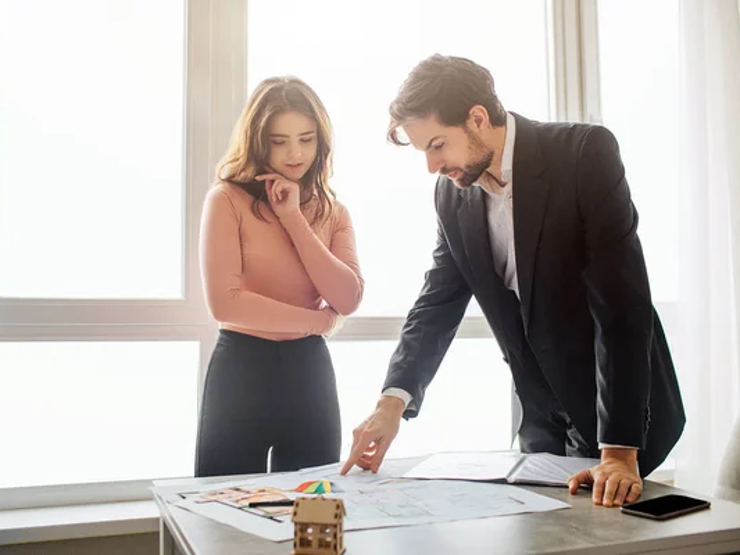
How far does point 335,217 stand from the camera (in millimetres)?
2070

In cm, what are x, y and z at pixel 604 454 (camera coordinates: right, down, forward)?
(41, 31, 131)

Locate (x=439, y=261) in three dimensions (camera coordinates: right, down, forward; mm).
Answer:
(169, -39, 1823)

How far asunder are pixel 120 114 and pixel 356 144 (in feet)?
2.49

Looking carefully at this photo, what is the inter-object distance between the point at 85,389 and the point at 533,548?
1711 millimetres

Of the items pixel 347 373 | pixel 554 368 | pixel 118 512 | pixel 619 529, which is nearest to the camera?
pixel 619 529

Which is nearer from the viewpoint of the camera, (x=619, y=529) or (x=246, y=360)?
(x=619, y=529)

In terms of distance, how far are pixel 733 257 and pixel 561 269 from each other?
1258 millimetres

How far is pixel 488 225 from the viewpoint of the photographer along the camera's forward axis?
1.73 meters

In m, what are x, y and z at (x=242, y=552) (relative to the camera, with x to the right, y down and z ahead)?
(-0.15, 0.32, 0.88)

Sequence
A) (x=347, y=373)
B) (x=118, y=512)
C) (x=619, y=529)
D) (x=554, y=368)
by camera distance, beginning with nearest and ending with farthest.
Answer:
(x=619, y=529), (x=554, y=368), (x=118, y=512), (x=347, y=373)

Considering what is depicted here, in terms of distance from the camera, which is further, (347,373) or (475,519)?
(347,373)

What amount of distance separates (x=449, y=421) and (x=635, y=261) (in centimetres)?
134

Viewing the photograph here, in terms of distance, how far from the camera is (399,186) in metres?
2.58

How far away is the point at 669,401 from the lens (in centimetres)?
153

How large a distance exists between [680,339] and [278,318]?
152 centimetres

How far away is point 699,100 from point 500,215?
49.5 inches

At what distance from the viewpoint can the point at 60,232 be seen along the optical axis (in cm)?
224

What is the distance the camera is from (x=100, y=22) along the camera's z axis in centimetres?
232

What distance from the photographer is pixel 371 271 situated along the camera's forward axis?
2533 mm

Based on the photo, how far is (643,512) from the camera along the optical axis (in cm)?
104

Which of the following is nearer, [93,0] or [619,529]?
[619,529]

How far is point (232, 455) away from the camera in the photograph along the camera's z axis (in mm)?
1785
